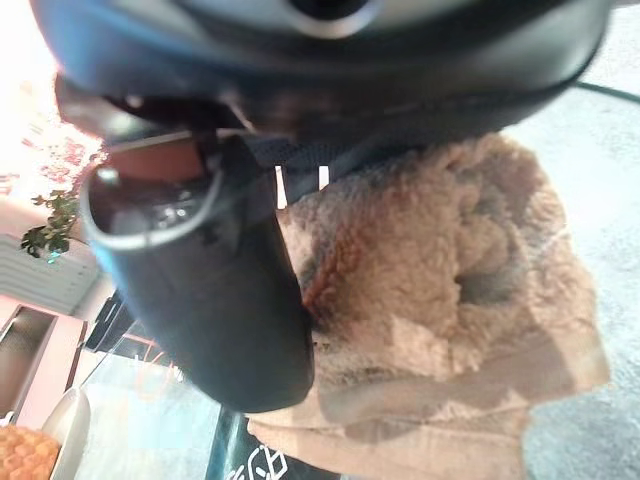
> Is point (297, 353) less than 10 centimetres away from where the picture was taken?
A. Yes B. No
A
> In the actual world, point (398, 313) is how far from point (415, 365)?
1.4 centimetres
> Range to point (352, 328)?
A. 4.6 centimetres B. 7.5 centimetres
B
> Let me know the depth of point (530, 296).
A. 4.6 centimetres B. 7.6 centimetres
B
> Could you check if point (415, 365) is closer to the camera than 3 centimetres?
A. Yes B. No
B
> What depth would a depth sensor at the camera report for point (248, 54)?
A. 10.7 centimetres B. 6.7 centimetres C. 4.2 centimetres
C
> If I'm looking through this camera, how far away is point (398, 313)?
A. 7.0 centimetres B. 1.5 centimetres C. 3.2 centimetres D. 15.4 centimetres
A
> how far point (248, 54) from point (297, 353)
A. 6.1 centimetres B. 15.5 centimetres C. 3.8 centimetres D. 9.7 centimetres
A
